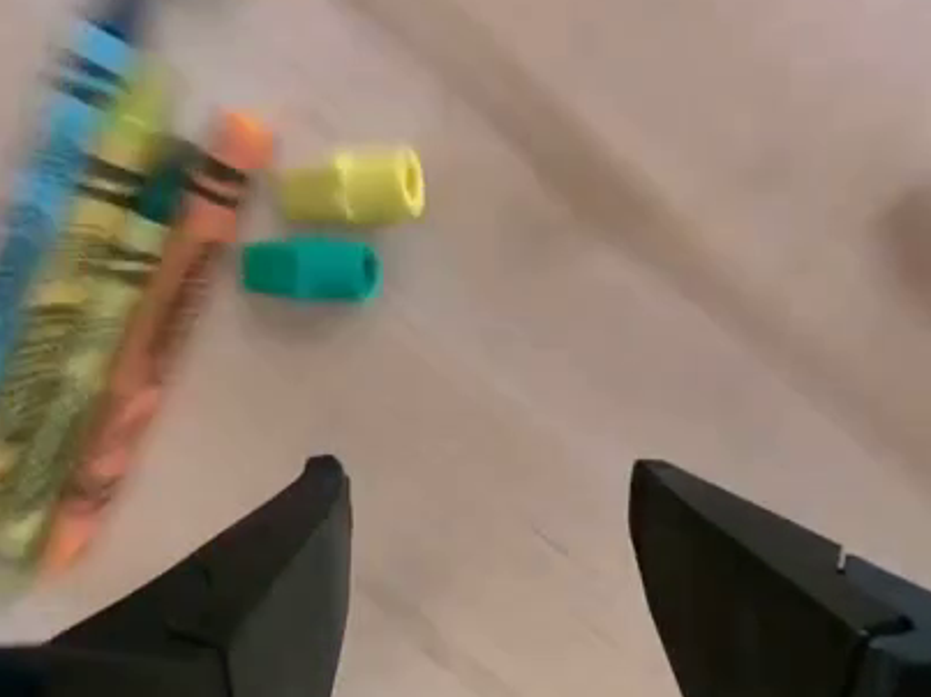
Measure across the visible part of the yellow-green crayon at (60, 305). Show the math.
Real size ~ 1.1 cm
Edges: (28, 292), (84, 315)
Apparent size = sqrt((84 - 28)**2 + (315 - 292)**2) = 61 px
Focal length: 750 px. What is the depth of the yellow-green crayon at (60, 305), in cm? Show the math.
Depth = focal length * real size / apparent size = 750 * 1.1 / 61 = 13.5 cm
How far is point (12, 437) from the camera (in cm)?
14.0
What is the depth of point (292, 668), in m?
0.073
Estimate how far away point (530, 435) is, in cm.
13.7
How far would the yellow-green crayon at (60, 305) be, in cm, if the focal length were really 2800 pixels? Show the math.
Depth = focal length * real size / apparent size = 2800 * 1.1 / 61 = 50.5 cm
